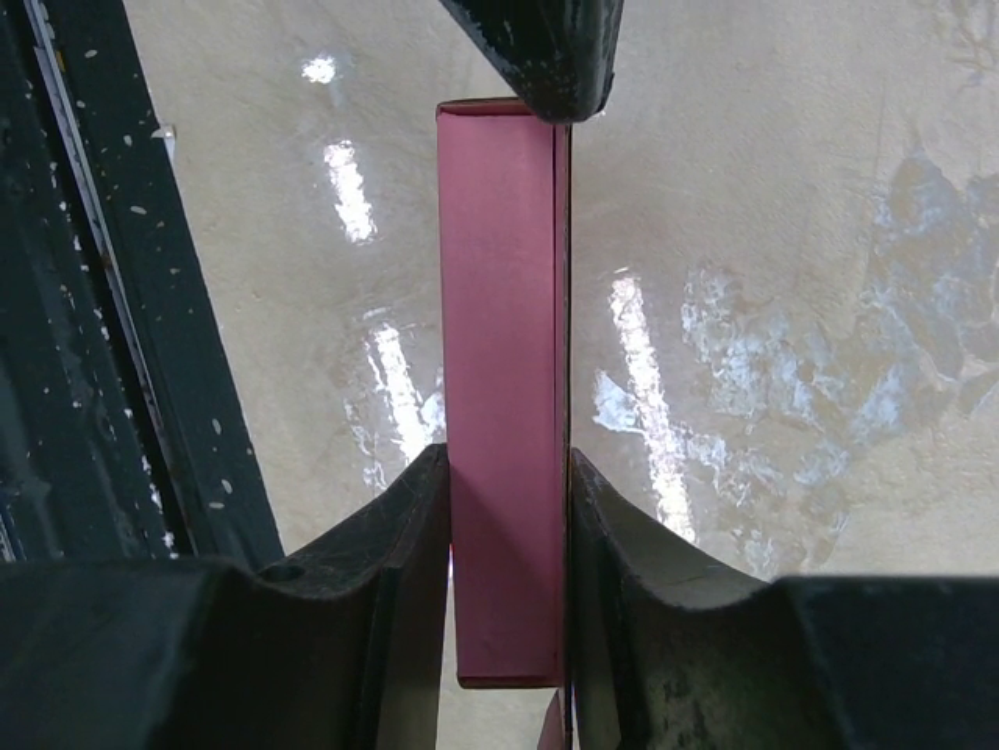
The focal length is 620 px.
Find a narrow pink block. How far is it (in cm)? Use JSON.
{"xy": [501, 160], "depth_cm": 11.8}
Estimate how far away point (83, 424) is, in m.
0.24
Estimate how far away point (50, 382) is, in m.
0.24
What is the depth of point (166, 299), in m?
0.24
